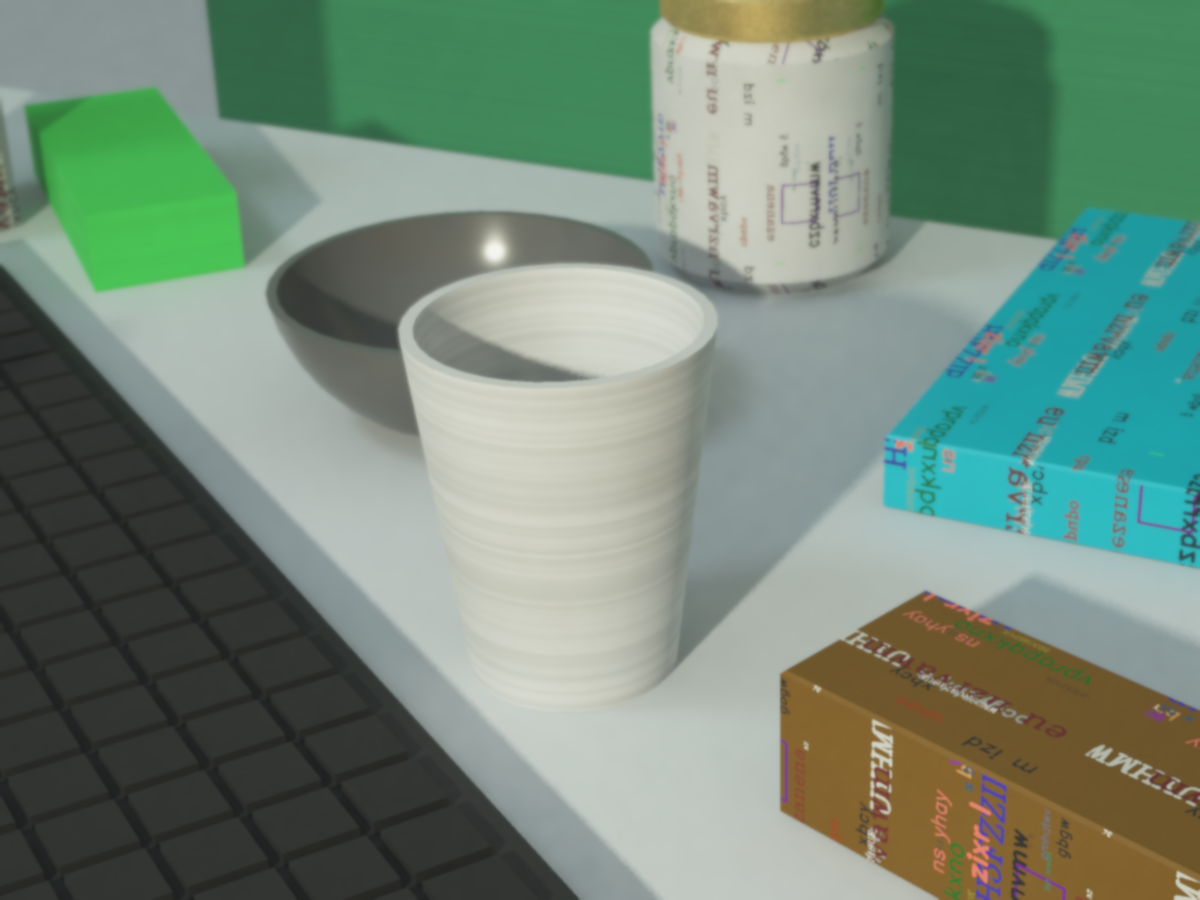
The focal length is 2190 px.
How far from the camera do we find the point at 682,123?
0.689m

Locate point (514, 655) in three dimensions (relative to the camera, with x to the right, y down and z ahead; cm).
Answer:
(-1.9, 4.5, 48.4)

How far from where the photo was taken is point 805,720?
43.6 cm

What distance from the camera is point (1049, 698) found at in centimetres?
42.4

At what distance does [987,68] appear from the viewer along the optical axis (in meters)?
0.924

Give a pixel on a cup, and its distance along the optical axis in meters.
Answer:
[564,470], 0.454 meters

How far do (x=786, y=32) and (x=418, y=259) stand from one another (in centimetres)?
13.1

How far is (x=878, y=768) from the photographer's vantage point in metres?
0.425

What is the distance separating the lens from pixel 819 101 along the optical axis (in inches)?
26.50

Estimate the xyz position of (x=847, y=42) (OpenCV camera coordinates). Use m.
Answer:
(0.076, -0.125, 0.673)

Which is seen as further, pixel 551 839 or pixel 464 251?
pixel 464 251

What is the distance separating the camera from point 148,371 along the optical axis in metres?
0.667

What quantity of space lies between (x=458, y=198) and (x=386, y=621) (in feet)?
0.988

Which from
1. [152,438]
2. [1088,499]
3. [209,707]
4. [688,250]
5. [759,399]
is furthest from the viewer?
[688,250]

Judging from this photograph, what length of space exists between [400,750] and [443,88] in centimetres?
65.9

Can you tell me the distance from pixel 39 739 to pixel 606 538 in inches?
4.94

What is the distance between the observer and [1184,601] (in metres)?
0.524

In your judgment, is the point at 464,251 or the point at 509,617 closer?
the point at 509,617
